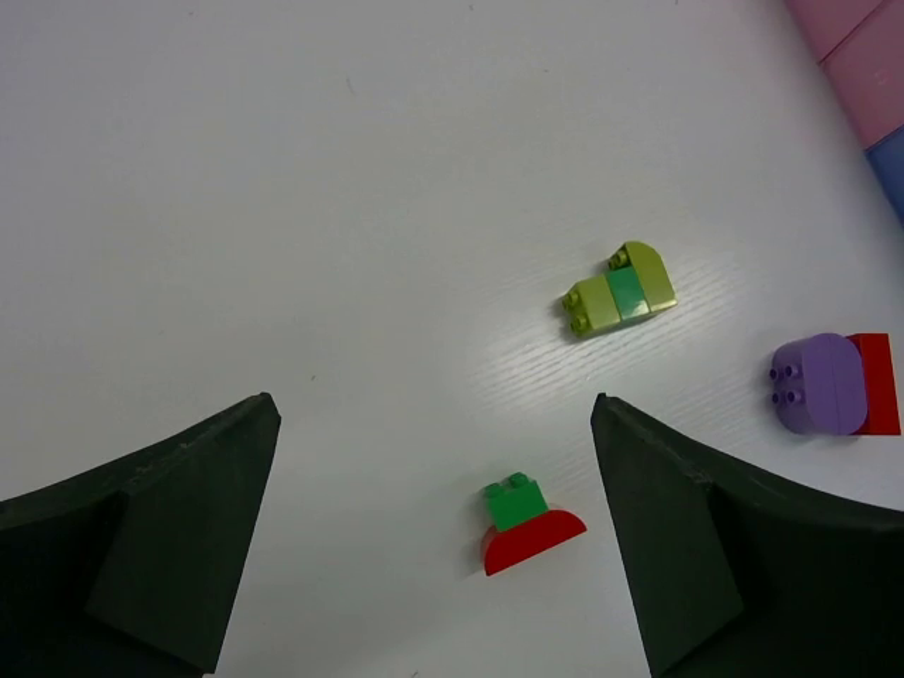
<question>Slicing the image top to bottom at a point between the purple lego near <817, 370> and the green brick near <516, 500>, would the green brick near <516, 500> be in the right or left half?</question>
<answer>left</answer>
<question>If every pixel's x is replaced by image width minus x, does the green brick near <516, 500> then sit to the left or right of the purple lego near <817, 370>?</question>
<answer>right</answer>
